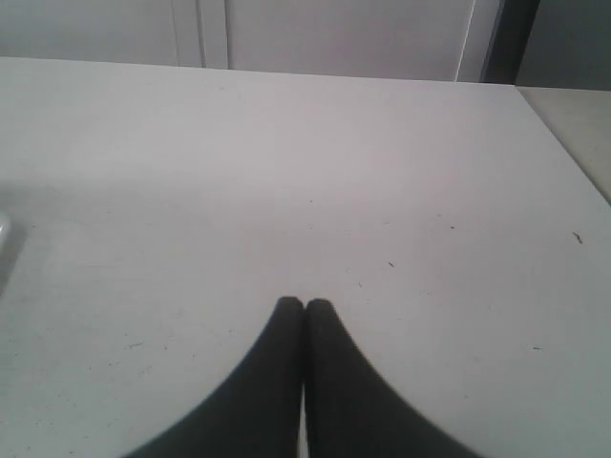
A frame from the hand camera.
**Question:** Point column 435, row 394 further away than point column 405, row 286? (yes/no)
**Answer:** no

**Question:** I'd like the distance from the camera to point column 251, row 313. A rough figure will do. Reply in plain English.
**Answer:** The depth is 327 millimetres.

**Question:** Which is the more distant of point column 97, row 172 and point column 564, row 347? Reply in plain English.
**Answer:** My answer is point column 97, row 172.

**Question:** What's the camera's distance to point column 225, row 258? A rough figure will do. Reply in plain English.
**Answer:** About 371 millimetres from the camera.

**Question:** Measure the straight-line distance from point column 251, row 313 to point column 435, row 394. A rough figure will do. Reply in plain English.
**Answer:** Just about 129 millimetres.

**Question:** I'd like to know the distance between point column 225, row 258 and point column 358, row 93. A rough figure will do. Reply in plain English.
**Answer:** Somewhere around 370 millimetres.

